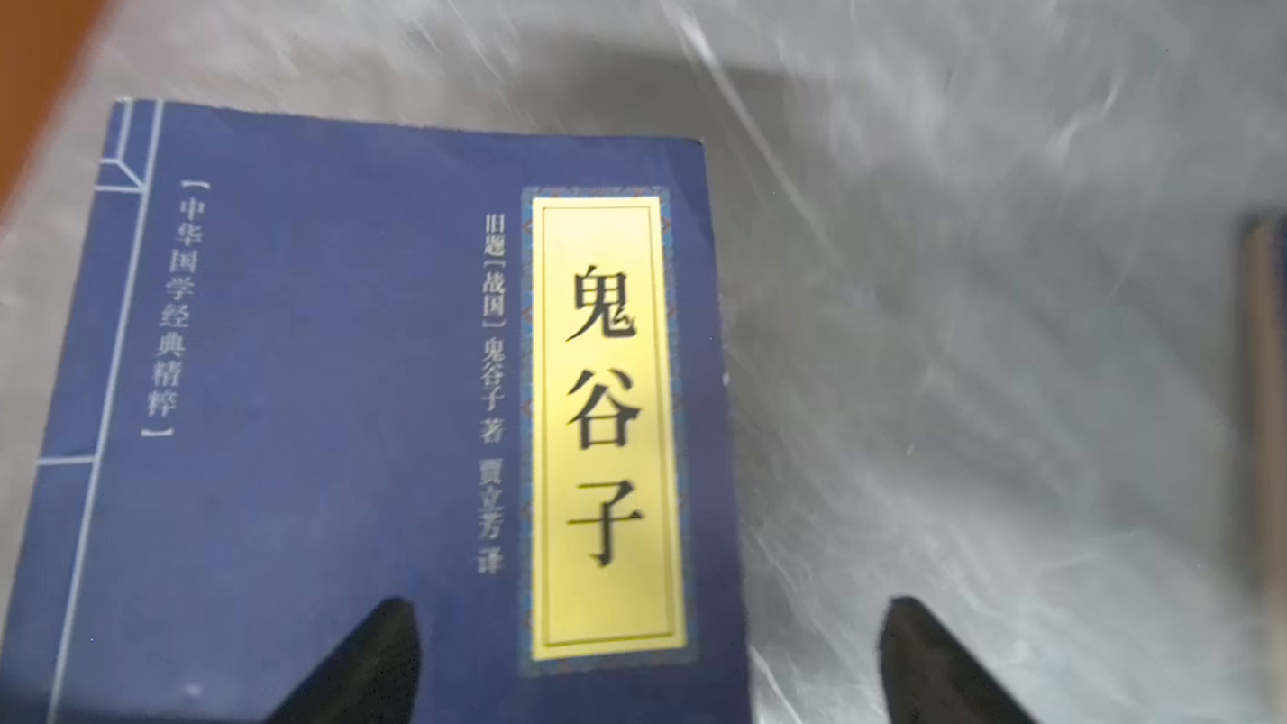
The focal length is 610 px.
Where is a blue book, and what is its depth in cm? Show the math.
Position in the image: (392, 387)
Opposite edges: (41, 452), (734, 502)
Size in the image = sqrt((734 - 41)**2 + (502 - 452)**2) = 695 px
Real size ~ 13.1 cm
Depth = focal length * real size / size in the image = 610 * 13.1 / 695 = 11.5 cm
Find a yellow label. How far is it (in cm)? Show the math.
Position in the image: (608, 556)
Opposite edges: (533, 429), (673, 428)
Size in the image = sqrt((673 - 533)**2 + (429 - 428)**2) = 140 px
Real size ~ 3.0 cm
Depth = focal length * real size / size in the image = 610 * 3.0 / 140 = 13.1 cm
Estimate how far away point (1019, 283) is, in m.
0.205
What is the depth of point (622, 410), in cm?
13.0
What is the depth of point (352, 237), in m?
0.131
